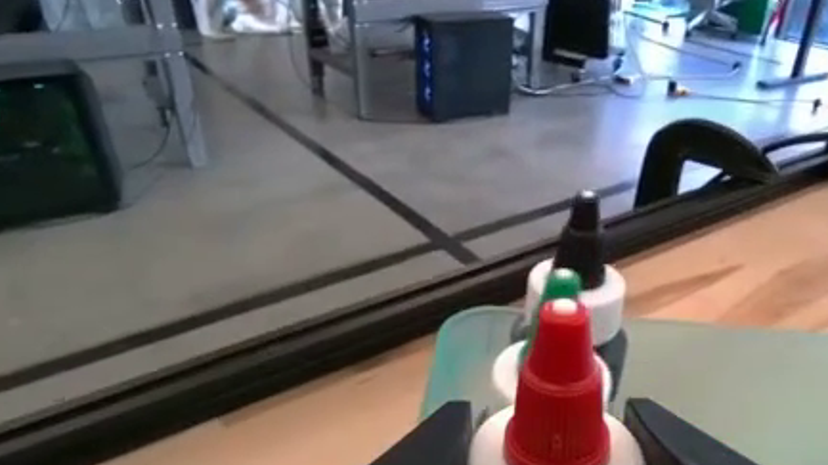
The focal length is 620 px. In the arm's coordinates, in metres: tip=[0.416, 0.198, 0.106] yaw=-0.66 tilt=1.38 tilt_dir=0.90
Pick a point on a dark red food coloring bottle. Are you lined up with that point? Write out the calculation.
Dark red food coloring bottle: at (551, 454)
Where the gripper would land if lowered straight down: below the image
Error right in the image ≈ -0.003 m
Error up in the image ≈ -0.020 m (measured in the arm's xy plane; from this camera angle, the point appears above the landing spot)
Image right, in the arm's axes = (cos(yaw), sin(yaw)) = (cos(-0.66), sin(-0.66)) = (0.790, -0.613)
Image up, in the arm's axes = (-sin(yaw), cos(yaw)) = (0.613, 0.790)
Move = error right × image right + error up × image up = -0.003 × (0.790, -0.613) + (-0.020) × (0.613, 0.790) = (-0.015, -0.014) m
Target = tip + move = (0.416, 0.198) + (-0.015, -0.014) = (0.401, 0.184) m
Length of the move = √((-0.015)² + (-0.014)²) = 0.021 m
Lined up (within 0.02 m)? 0.021 ≥ 0.02, so no
